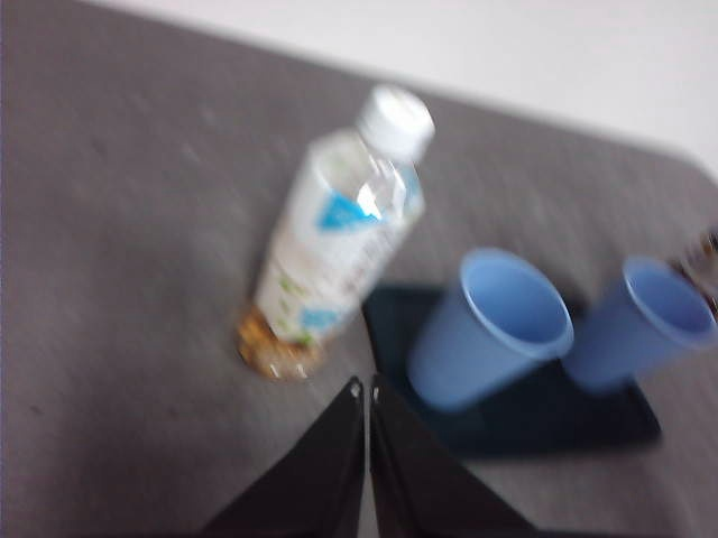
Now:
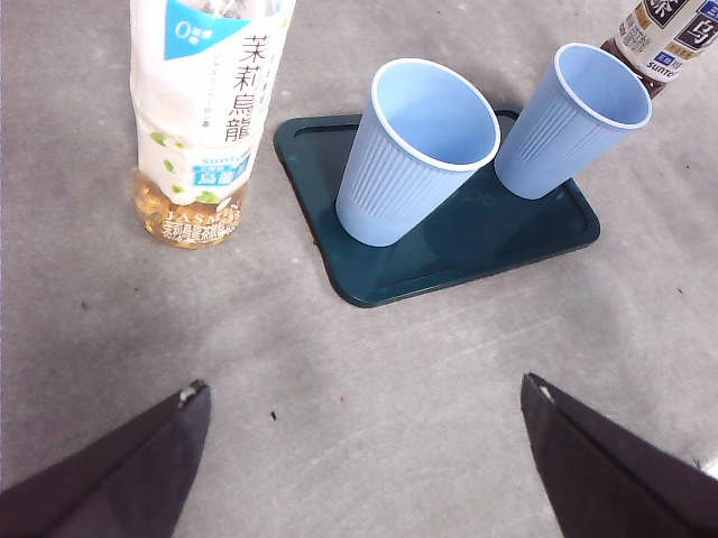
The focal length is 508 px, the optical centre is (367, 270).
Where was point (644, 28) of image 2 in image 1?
[707, 254]
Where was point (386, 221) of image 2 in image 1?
[454, 386]
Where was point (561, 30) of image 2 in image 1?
[627, 244]
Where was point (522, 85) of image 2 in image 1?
[587, 285]
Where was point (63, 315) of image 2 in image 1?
[153, 418]
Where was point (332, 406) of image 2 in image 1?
out of view
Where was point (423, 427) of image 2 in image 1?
out of view
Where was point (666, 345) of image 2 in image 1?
out of view
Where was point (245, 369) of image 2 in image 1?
hidden
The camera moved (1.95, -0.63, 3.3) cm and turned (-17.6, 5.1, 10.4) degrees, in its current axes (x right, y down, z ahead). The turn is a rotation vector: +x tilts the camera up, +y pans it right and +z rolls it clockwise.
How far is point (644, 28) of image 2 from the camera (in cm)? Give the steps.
In image 1: (707, 254)
Lens distortion: small
Corrected for the turn = (707, 254) rotated by (17.6, -5.1, -10.4) degrees = (645, 37)
Shift in y = 37 - 28 = 9 px, too small to triangulate
Estimated depth ~ 41.7 cm
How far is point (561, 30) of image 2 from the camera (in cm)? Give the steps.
In image 1: (627, 244)
Lens distortion: small
Corrected for the turn = (627, 244) rotated by (17.6, -5.1, -10.4) degrees = (566, 39)
Shift in y = 39 - 30 = 9 px, too small to triangulate
Estimated depth ~ 61.4 cm
